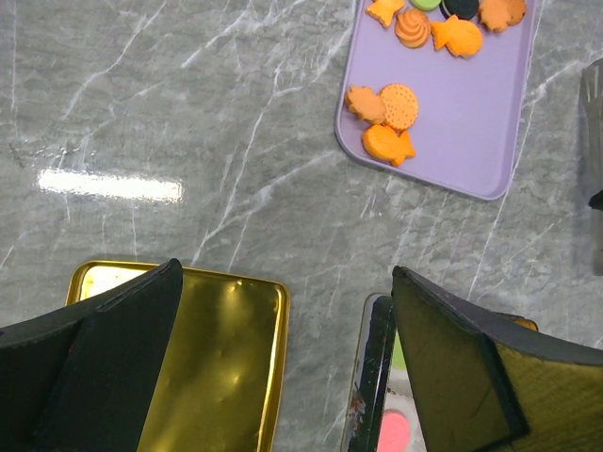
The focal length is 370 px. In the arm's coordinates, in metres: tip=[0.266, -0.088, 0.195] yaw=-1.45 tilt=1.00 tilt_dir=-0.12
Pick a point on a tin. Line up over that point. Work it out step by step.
Tin: at (226, 348)
Going straight down, the gripper lands at: (221, 262)
Offset right in the image: about 0.006 m
Offset up in the image: about -0.075 m
Image right, in the arm's axes = (cos(yaw), sin(yaw)) = (cos(-1.45), sin(-1.45)) = (0.121, -0.993)
Image up, in the arm's axes = (-sin(yaw), cos(yaw)) = (0.993, 0.121)
Move = offset right * image right + offset up * image up = 0.006 * (0.121, -0.993) + (-0.075) * (0.993, 0.121) = (-0.074, -0.015) m
Goal = tip + move = (0.266, -0.088) + (-0.074, -0.015) = (0.192, -0.103) m
Distance to move = sqrt((-0.074)^2 + (-0.015)^2) = 0.076 m
Already lined up (within 0.02 m)? 0.076 >= 0.02, so no
